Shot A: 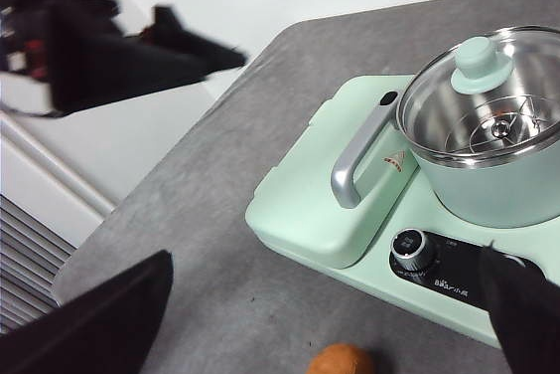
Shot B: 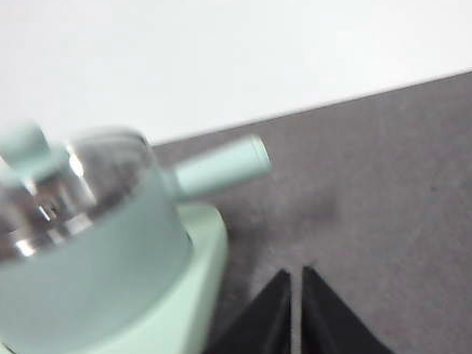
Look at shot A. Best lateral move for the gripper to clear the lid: left.
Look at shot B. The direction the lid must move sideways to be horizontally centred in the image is right.
